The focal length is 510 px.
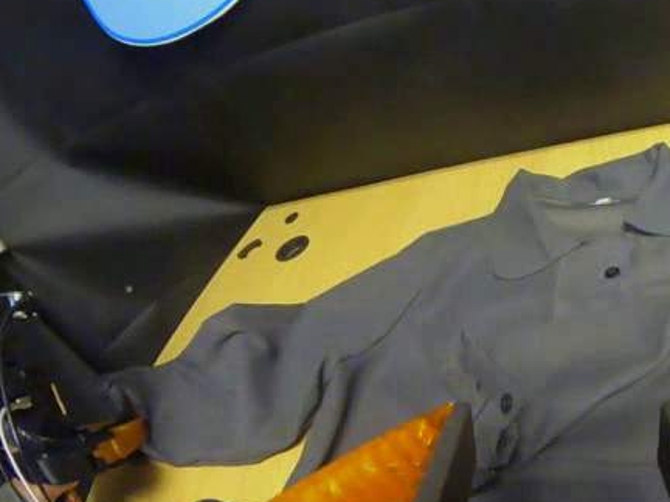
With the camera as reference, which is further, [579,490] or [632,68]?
[632,68]

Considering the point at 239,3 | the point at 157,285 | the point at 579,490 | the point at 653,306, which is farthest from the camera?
the point at 157,285

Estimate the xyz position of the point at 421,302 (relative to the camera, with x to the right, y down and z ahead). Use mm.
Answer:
(79, 55, 461)

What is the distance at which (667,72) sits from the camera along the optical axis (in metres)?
0.411

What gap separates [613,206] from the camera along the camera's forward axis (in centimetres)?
41.8

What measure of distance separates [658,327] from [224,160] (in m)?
0.608

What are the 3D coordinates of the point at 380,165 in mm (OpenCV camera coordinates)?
(60, -130, 666)

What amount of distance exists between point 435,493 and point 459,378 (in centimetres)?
27.2

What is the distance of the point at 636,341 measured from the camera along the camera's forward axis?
11.55 inches

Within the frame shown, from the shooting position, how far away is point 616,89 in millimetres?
454

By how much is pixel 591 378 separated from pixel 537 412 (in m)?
0.046

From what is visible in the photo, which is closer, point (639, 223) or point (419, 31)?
point (639, 223)

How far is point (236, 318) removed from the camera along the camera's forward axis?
20.52 inches

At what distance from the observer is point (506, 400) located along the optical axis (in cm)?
32.0

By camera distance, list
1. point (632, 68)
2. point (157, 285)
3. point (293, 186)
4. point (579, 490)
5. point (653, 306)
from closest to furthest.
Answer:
point (579, 490) → point (653, 306) → point (632, 68) → point (293, 186) → point (157, 285)

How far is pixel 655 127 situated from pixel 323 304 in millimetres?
454

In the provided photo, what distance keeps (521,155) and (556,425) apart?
0.413 metres

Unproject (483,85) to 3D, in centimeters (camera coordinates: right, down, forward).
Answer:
(15.6, -20.9, 50.8)

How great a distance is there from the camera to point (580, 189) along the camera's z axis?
46.4 cm

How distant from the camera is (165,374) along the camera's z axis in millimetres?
525

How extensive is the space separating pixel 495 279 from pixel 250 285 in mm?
362

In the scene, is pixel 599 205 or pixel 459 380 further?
pixel 599 205

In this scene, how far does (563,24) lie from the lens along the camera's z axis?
40.8cm
